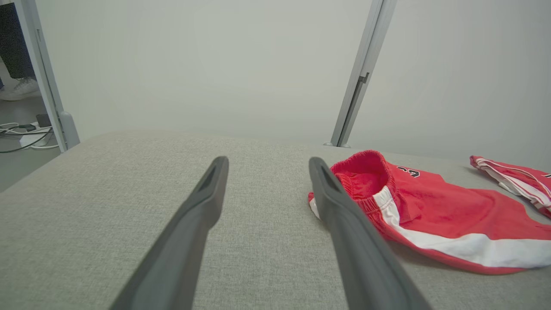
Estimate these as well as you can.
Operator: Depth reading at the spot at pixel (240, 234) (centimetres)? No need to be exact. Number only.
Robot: 23
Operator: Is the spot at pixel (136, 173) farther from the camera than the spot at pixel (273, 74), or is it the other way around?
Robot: spot at pixel (273, 74)
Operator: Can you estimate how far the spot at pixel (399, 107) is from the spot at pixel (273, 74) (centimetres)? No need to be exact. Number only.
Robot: 45
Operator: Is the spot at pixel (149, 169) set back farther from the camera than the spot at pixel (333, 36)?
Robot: No
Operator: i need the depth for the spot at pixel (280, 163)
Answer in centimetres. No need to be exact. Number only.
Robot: 37
